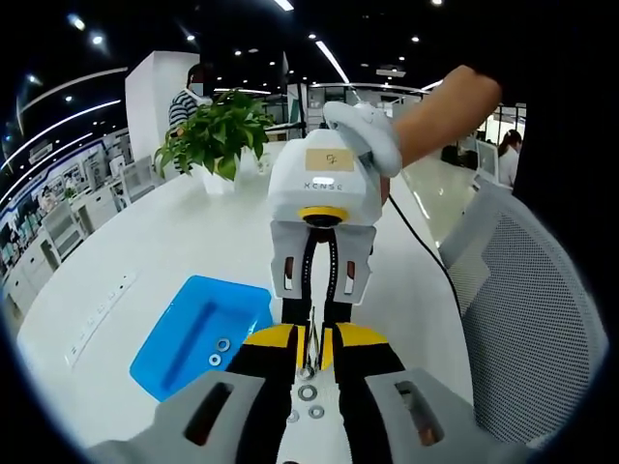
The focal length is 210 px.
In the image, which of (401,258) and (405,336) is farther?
(401,258)

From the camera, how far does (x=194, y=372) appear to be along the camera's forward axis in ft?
0.544

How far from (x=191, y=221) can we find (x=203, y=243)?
0.461 ft

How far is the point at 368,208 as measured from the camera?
11.0 cm

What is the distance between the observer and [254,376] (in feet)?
0.204

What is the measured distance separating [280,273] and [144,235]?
0.534m

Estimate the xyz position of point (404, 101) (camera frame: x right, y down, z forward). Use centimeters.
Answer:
(272.8, -393.5, 472.0)

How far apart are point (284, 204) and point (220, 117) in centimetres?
56.4

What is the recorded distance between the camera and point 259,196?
0.587 meters

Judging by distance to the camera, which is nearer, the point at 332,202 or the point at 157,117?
the point at 332,202

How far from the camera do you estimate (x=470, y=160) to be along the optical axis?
3874 millimetres

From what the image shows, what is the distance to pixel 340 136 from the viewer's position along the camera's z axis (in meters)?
0.106

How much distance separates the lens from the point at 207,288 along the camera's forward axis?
241 mm

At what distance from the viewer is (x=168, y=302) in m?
0.256

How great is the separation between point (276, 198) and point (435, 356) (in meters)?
0.241

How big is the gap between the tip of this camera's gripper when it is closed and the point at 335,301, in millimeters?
40

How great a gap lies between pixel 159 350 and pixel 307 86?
6671 mm

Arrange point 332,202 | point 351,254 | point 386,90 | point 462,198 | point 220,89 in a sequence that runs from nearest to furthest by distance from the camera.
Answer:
point 332,202 → point 351,254 → point 462,198 → point 220,89 → point 386,90

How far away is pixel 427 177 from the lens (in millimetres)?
3341

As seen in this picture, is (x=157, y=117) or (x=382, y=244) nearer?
(x=382, y=244)

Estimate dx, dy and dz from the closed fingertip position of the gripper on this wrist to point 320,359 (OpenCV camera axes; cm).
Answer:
(0.3, 4.9, 3.4)

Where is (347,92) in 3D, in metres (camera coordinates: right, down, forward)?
(1.023, -4.188, 4.986)

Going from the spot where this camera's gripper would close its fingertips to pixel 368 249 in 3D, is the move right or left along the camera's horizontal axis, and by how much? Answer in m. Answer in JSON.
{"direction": "right", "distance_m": 0.040}

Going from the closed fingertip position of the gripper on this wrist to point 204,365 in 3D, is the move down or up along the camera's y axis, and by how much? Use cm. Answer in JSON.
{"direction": "down", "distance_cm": 9.8}

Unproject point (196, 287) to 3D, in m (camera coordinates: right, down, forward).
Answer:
(-0.156, 0.074, 0.235)

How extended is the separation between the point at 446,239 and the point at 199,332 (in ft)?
1.443

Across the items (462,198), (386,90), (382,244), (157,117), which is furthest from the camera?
(386,90)
